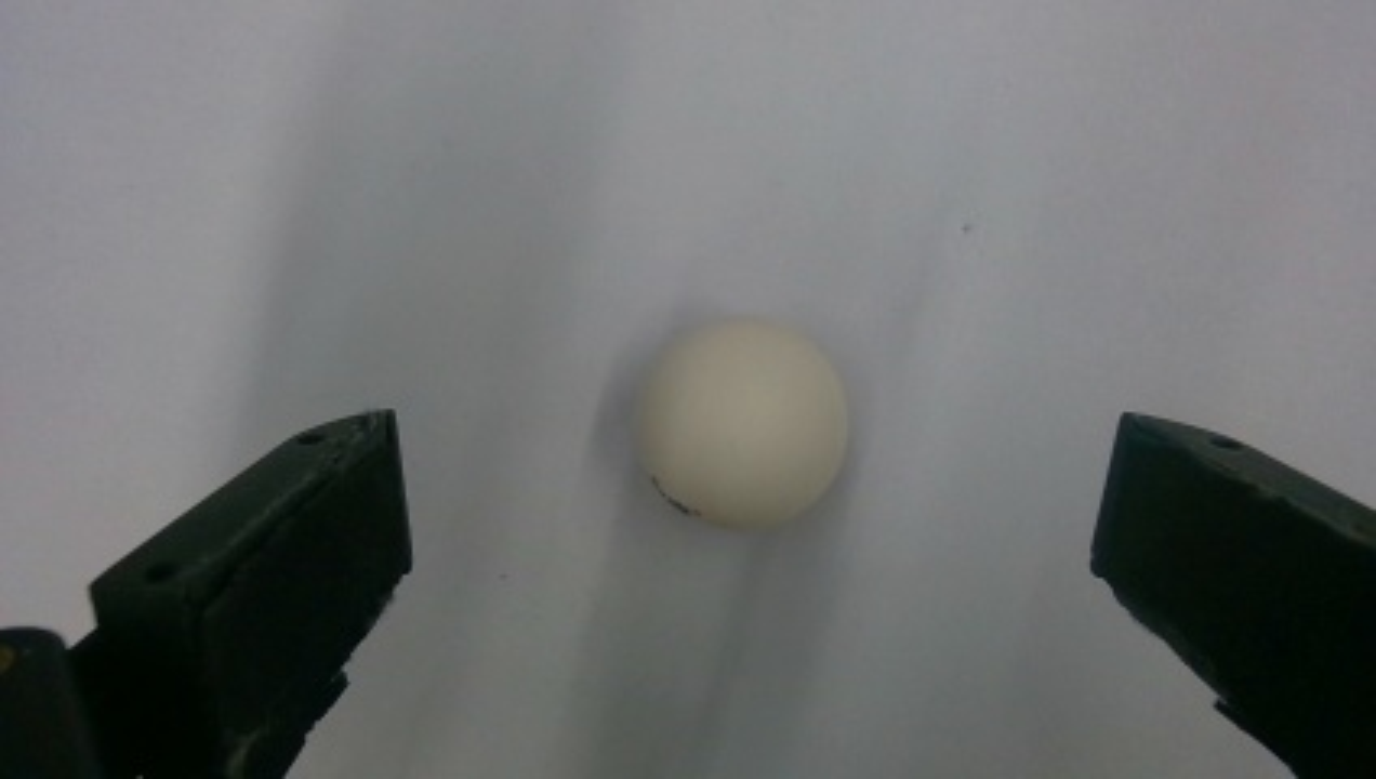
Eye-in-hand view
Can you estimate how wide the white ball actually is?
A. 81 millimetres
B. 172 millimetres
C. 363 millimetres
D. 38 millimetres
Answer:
D
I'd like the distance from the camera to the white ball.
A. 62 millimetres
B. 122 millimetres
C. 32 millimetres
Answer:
B
